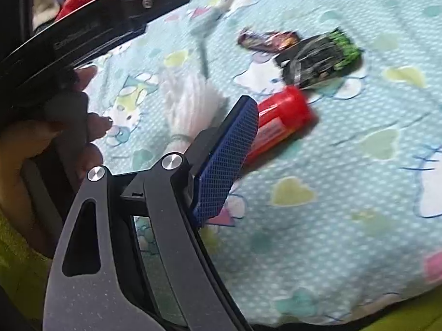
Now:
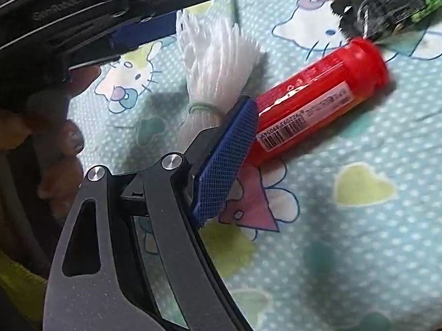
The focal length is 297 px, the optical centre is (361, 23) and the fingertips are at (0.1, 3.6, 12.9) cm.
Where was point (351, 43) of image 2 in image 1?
[285, 90]
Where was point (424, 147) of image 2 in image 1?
[338, 164]
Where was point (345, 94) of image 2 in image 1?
[278, 127]
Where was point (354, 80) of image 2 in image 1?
[285, 117]
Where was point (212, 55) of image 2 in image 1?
[185, 100]
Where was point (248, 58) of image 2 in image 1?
[213, 102]
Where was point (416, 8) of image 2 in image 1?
[338, 59]
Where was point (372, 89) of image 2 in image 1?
[299, 123]
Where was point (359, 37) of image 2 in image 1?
[291, 84]
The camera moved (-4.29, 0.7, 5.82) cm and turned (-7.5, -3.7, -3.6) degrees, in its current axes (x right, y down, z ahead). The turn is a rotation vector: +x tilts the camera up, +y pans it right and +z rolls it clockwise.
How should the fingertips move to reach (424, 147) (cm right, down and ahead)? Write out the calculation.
Same point in image 1: (338, 164)
Lens distortion: too large to triangulate
Estimated depth ≈ 14.5 cm
Right of the camera ≈ 3.4 cm
Down from the camera ≈ 6.6 cm
From the fingertips = (right, down, depth) - fingertips = (3.4, 6.6, 14.5) - (0.1, 3.6, 12.9) = (3.3, 3.0, 1.6) cm
If I closed now, would that point be between the fingertips? no
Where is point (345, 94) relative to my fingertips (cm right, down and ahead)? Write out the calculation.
Same point in image 1: (278, 127)
Lens distortion: too large to triangulate
Estimated depth ≈ 15.6 cm
Right of the camera = (x - centre x) * depth / focal length = (345 - 361) * 15.6 / 297 = -0.8 cm
Down from the camera = (y - centre y) * depth / focal length = (94 - 23) * 15.6 / 297 = 3.7 cm
From the fingertips = (right, down, depth) - fingertips = (-0.8, 3.7, 15.6) - (0.1, 3.6, 12.9) = (-0.9, 0.1, 2.7) cm
If I closed now, would that point be between the fingertips? no
